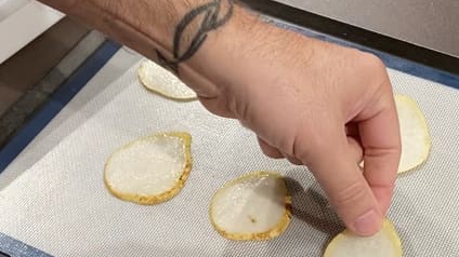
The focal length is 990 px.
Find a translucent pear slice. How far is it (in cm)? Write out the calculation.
Pixel: (149, 167)
Opposite edges: (107, 188), (189, 149)
Span in pixels = sqrt((189 - 107)^2 + (188 - 149)^2) = 91 px
True span: about 7.0 cm
Distance = focal length * true span / span in pixels = 990 * 7.0 / 91 = 76.2 cm
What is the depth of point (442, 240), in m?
0.708
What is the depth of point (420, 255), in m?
0.702
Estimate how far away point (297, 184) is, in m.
0.750
